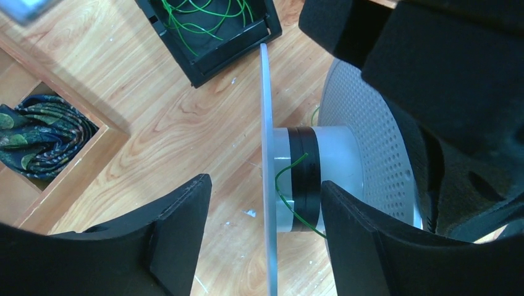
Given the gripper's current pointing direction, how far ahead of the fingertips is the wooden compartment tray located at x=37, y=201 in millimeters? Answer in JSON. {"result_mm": 40}
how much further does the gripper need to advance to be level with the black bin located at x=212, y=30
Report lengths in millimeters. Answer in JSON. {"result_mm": 245}
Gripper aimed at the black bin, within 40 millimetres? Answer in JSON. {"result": false}
